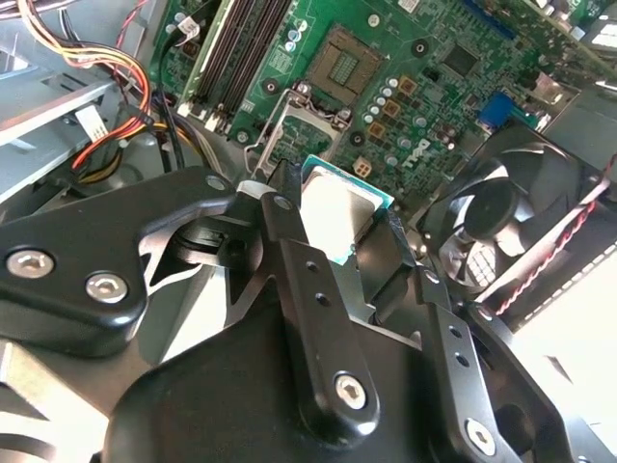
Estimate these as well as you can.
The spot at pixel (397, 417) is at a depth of 7 cm.
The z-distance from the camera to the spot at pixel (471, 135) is 29 cm.
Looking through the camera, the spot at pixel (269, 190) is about 13 cm away.
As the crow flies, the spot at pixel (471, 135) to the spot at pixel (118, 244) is 28 cm.
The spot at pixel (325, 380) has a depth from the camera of 6 cm.
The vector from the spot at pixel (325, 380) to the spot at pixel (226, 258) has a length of 6 cm.
